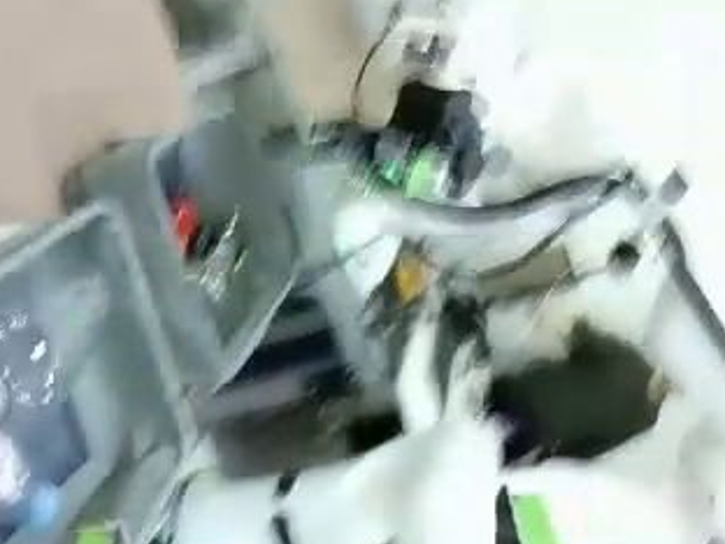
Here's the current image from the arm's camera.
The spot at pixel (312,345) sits 8.0ft from the camera.
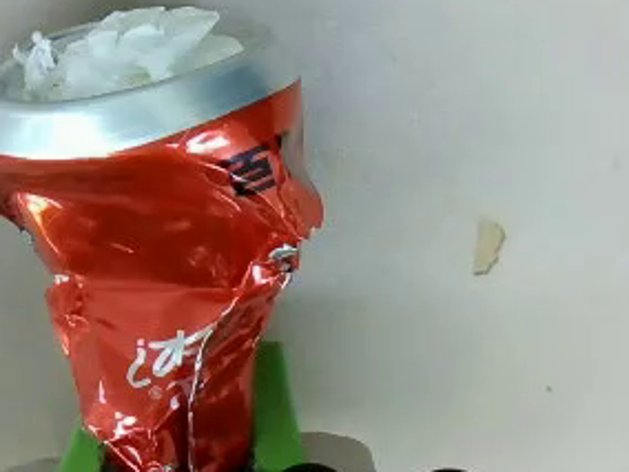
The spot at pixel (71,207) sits 0.3ft from the camera.
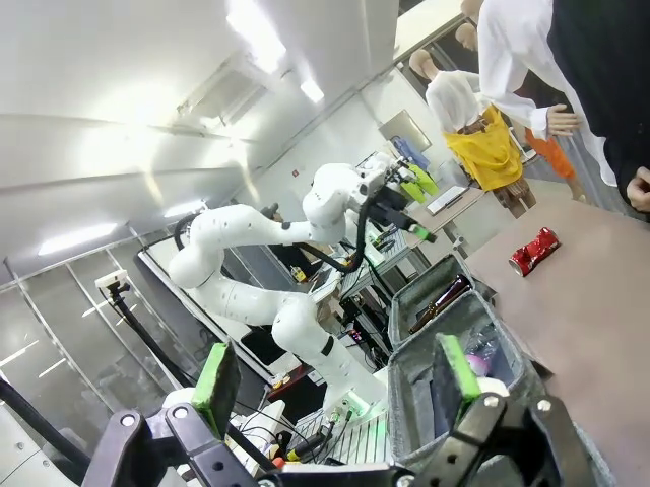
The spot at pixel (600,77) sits 1.5ft from the camera.
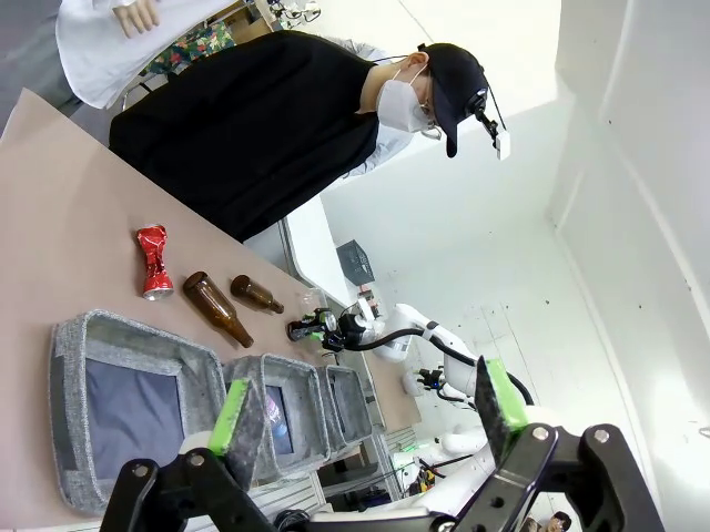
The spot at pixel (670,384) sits 6.7ft from the camera.
